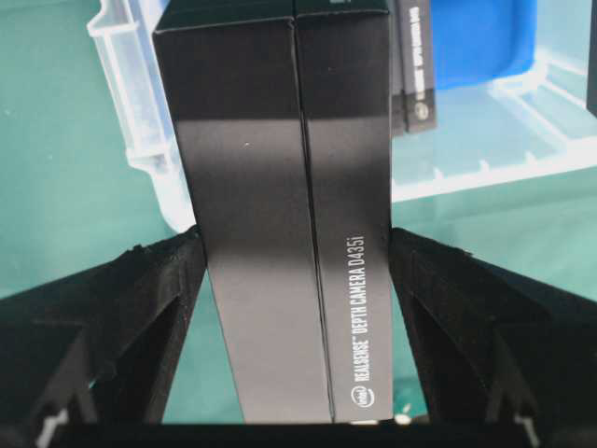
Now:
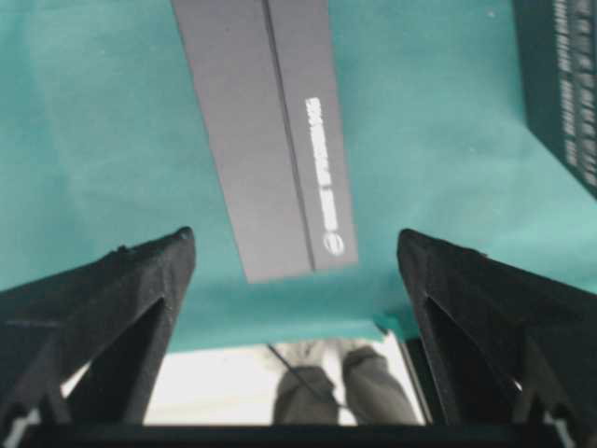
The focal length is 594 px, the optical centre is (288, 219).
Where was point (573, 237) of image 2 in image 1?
hidden
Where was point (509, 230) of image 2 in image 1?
hidden
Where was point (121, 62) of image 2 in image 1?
hidden
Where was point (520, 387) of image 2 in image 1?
on the gripper
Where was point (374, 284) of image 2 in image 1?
hidden
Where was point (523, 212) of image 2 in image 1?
hidden
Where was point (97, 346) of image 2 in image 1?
on the gripper
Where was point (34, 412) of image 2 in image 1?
on the gripper
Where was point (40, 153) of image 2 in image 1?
hidden
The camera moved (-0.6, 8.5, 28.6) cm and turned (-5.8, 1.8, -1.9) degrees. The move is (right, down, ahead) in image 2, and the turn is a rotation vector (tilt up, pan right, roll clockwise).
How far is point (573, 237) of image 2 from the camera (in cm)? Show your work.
Match in image 1: hidden, so can't triangulate
Depth by eye ≈ 35.7 cm
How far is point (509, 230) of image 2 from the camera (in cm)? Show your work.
Match in image 1: hidden, so can't triangulate
Depth by eye ≈ 36.6 cm
